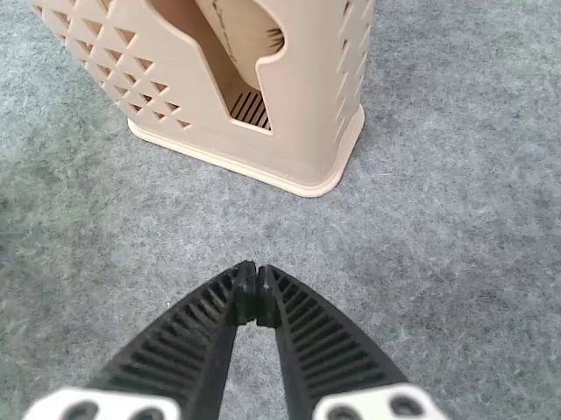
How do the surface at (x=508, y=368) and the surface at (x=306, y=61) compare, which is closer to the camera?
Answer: the surface at (x=306, y=61)
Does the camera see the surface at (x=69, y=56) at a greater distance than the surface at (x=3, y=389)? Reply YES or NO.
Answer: YES
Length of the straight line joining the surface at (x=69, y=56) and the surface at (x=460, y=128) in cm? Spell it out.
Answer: twenty-seven centimetres
